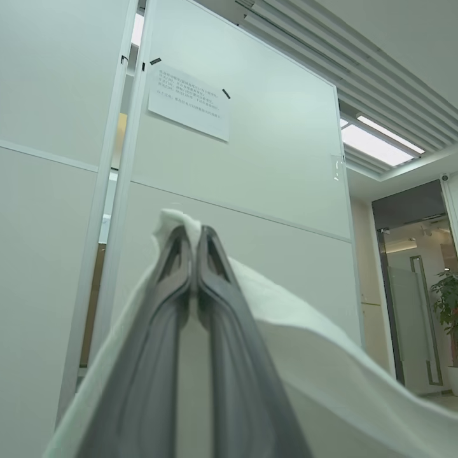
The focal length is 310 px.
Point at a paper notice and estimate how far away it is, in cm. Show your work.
Position in the image: (189, 102)
Edge pixels: (148, 83), (229, 119)
Size in pixels = √((229 - 148)² + (119 - 83)²) = 89 px
True size ≈ 31.1 cm
Distance = focal length × true size / size in pixels = 310 × 31.1 / 89 = 108.3 cm
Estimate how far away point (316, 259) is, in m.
1.178
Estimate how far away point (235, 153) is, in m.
1.089
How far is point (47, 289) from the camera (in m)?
0.694
